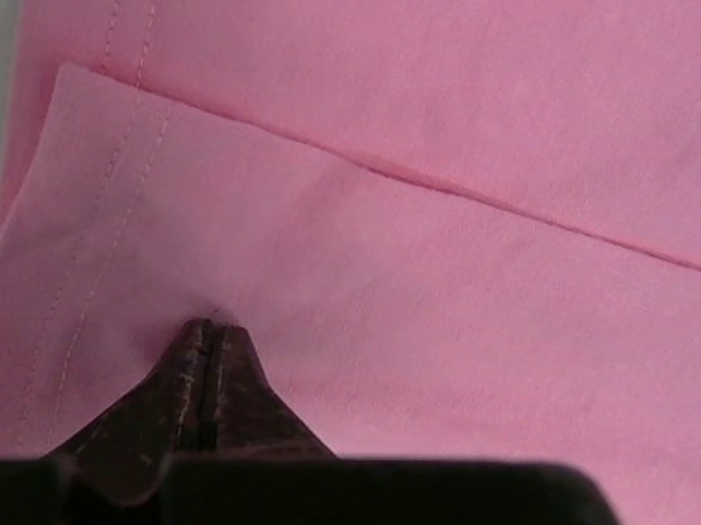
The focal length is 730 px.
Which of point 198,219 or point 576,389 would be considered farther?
point 576,389

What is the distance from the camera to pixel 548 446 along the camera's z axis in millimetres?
174

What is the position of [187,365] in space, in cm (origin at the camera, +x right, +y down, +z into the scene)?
(-2.6, 1.7, 11.5)

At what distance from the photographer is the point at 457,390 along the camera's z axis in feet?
0.532

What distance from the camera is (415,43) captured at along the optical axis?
132mm

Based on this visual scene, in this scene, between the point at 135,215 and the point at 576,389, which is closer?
the point at 135,215

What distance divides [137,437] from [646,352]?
4.74 inches

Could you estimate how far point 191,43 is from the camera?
0.410ft

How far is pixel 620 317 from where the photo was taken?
16.2 cm

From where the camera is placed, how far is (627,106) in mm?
143

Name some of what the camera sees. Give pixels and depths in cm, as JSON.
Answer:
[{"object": "pink cloth", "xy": [442, 87], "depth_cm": 13.6}]

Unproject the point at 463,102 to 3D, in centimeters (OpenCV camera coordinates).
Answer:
(2.0, -2.9, 13.7)

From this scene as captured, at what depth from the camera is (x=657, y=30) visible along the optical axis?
0.138 meters

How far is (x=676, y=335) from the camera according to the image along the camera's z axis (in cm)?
16.6

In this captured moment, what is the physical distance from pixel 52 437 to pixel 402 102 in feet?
0.331

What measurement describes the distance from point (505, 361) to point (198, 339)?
68mm

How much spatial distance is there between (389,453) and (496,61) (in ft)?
0.286

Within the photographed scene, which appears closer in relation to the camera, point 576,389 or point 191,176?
point 191,176
